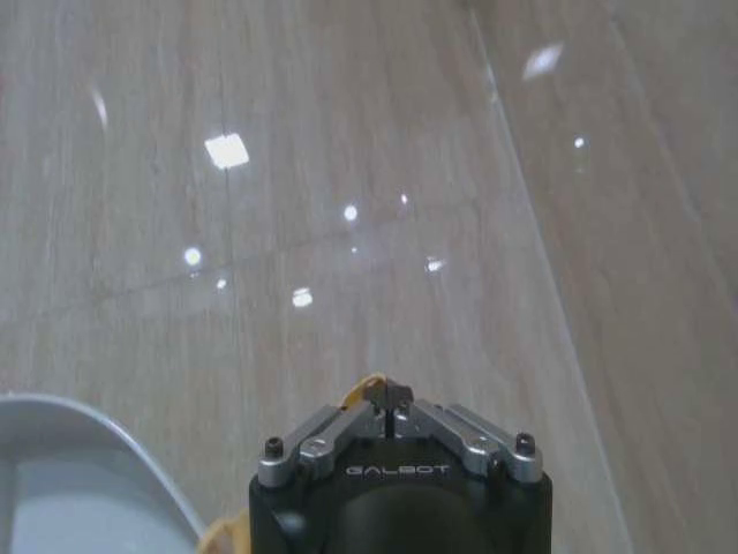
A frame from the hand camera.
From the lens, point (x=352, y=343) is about 23 inches away.
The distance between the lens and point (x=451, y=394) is 22 inches.
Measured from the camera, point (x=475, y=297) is 24 inches away.
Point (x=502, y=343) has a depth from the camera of 23 inches.
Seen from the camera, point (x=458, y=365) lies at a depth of 23 inches.
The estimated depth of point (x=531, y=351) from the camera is 23 inches.
